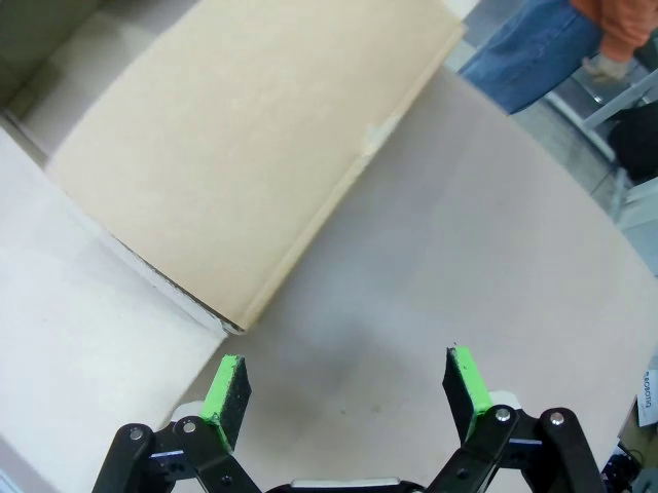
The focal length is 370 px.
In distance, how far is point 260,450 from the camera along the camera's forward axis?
10.00 inches

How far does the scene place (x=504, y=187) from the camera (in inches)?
12.50

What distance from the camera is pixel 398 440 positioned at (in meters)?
0.27

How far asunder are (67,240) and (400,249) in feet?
0.77

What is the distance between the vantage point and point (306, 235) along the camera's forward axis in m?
0.17

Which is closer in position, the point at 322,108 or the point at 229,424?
the point at 229,424

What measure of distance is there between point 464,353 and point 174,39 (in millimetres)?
191

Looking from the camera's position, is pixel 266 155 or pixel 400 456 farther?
pixel 400 456

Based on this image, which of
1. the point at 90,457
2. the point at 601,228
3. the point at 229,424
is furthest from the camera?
the point at 601,228

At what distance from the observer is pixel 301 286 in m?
0.28

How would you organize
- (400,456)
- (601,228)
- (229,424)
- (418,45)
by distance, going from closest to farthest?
(229,424), (418,45), (400,456), (601,228)

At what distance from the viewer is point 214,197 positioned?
0.16m

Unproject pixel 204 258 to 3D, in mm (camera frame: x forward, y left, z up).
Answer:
(158, 56, -1)

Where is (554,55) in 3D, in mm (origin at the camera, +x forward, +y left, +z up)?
(636, -497, 441)

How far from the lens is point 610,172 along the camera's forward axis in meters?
1.48

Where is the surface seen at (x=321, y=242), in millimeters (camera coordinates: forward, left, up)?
(285, 7, 9)

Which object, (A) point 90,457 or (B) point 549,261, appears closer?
(A) point 90,457

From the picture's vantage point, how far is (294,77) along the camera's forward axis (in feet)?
0.56

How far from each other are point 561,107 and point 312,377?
1.84 meters

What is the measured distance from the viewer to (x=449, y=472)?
0.07 meters

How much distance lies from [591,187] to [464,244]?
63.27 inches

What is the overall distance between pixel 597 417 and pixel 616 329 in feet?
0.32

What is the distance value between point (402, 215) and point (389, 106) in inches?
4.76
